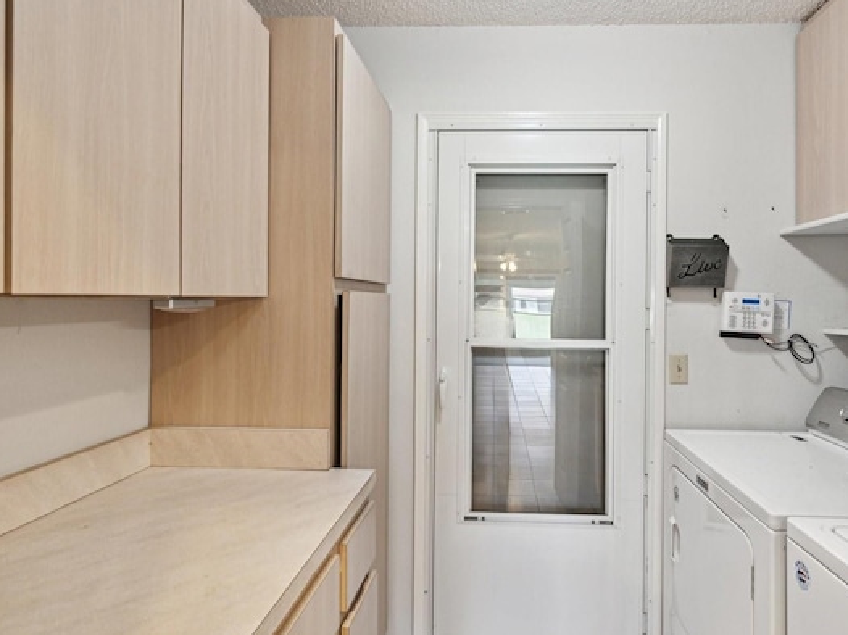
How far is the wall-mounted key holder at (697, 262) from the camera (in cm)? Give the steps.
Edge pixels: (666, 266), (728, 266)
Actual size ≈ 23.9 cm
Size in the image = 728 - 666 = 62 px
Focal length ≈ 540 px
Distance = focal length · actual size / size in the image = 540 · 23.9 / 62 = 208.2 cm
